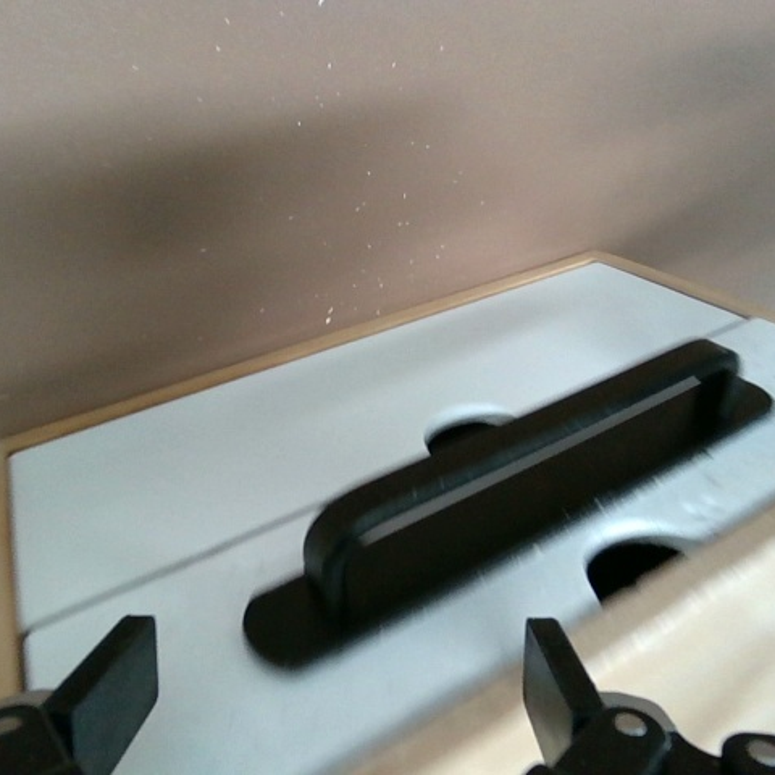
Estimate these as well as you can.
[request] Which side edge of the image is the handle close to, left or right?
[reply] right
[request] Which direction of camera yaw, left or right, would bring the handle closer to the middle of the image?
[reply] right
